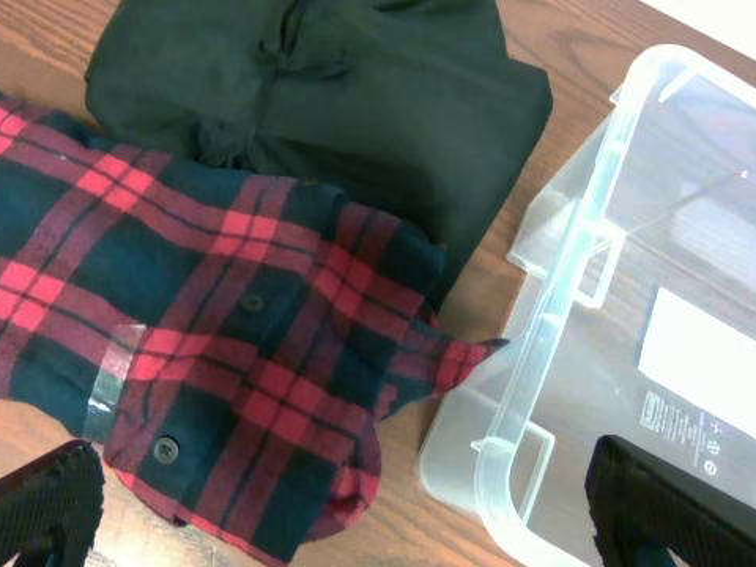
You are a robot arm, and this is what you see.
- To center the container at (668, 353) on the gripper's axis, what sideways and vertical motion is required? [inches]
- Right by 9.4 in / down by 5.1 in
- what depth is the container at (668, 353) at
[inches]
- Approximately 14.2 in
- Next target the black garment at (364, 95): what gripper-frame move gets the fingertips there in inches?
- Right by 0.8 in / up by 1.5 in / forward by 10.8 in
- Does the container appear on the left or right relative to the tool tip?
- Right
